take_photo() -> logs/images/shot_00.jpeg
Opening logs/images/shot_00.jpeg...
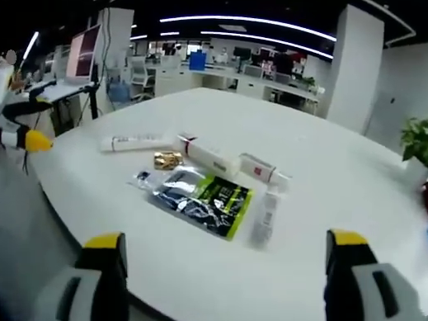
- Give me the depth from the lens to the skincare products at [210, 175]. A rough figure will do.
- 0.3 meters, roughly.
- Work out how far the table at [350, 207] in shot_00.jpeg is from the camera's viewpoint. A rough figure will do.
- Estimated at 0.3 meters.
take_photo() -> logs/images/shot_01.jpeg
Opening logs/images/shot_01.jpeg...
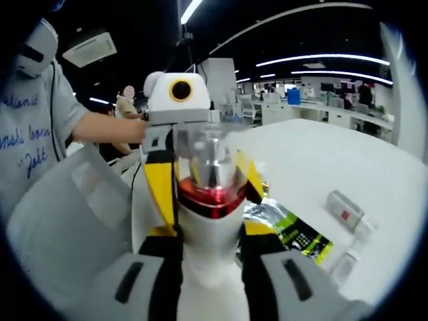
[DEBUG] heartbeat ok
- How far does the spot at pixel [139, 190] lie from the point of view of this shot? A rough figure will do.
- Looks like 0.3 meters.
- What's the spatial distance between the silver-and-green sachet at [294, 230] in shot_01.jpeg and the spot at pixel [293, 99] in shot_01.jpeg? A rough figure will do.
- Looks like 2.9 meters.
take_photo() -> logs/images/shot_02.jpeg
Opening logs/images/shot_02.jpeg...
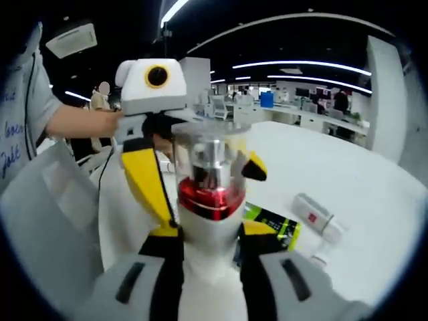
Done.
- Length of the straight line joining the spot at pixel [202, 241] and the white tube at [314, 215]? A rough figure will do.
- Around 0.2 meters, point to point.
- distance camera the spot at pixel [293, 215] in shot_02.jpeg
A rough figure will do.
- Depth: 0.2 meters.
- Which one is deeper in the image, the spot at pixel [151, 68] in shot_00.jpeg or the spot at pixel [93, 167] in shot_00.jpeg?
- That would be the spot at pixel [151, 68] in shot_00.jpeg.
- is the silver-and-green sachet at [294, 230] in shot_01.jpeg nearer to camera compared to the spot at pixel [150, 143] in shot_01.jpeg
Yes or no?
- No.
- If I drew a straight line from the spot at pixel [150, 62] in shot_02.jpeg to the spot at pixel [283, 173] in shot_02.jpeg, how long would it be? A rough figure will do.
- Close to 0.4 meters.
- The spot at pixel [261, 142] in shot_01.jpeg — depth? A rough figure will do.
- I'd say 0.5 meters.
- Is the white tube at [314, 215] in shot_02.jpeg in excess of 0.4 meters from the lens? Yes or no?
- No.
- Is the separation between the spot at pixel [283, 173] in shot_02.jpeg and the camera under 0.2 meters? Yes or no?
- No.
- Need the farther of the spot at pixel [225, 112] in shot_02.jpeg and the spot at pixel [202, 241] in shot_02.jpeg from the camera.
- My answer is the spot at pixel [225, 112] in shot_02.jpeg.
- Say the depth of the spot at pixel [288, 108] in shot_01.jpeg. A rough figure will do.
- Somewhere near 2.2 meters.
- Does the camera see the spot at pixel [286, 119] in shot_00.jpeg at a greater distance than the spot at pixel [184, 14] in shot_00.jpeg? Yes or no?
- No.
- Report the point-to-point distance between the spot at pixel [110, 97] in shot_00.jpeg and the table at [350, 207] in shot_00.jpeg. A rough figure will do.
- About 4.0 meters apart.
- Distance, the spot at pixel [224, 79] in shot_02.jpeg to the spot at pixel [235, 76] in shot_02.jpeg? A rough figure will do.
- I'd say 0.5 meters.
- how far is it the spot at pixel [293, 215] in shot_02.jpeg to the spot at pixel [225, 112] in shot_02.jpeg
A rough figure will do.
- Roughly 3.3 meters.
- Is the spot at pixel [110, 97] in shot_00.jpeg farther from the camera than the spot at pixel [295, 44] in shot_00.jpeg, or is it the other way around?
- The spot at pixel [295, 44] in shot_00.jpeg is further.
